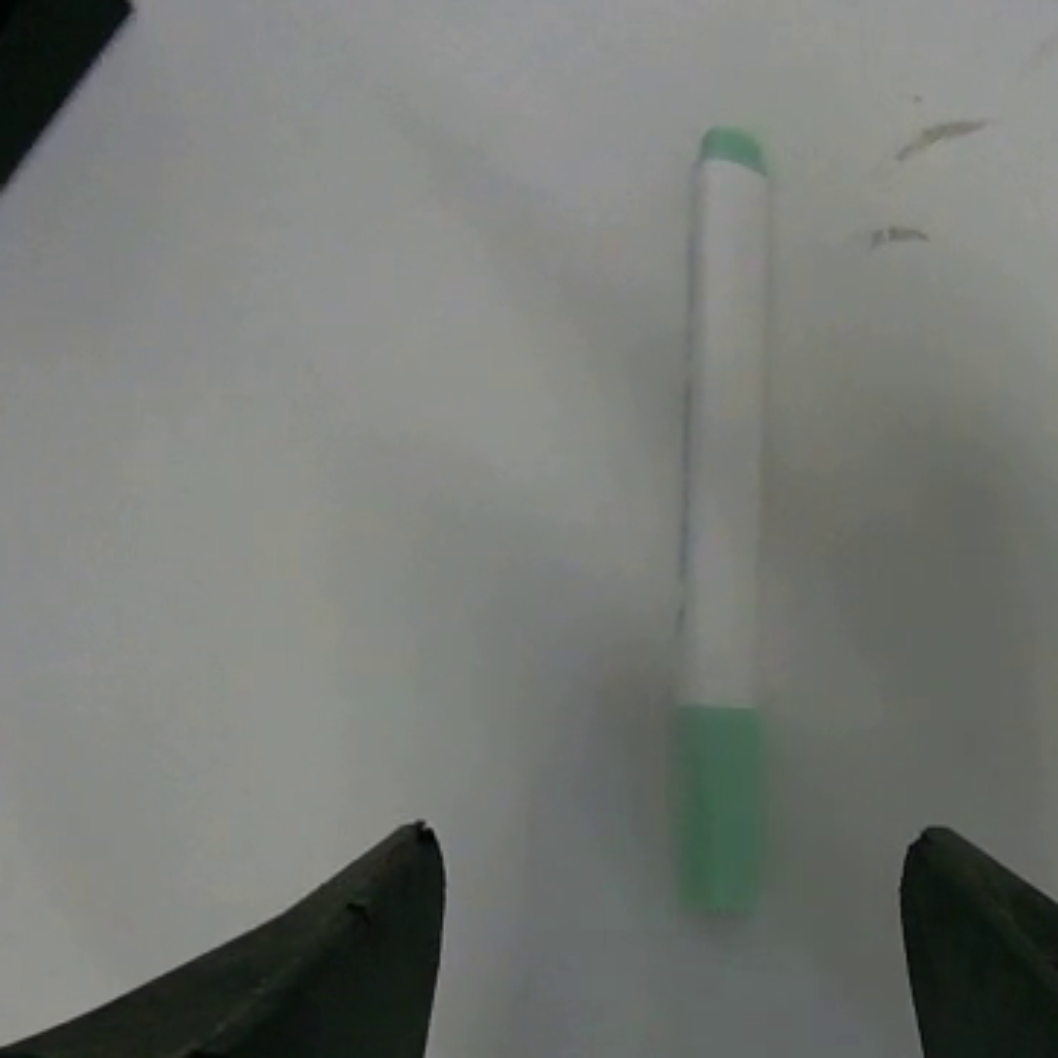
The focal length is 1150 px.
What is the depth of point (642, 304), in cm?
19.4
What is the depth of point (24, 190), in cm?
24.2
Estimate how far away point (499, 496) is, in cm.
20.0
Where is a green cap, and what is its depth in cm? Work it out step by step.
Position in the image: (724, 805)
Opposite edges: (719, 709), (719, 913)
Span in pixels = 913 - 709 = 204 px
Real span ≈ 3.2 cm
Distance from the camera = focal length * real span / span in pixels = 1150 * 3.2 / 204 = 18.0 cm
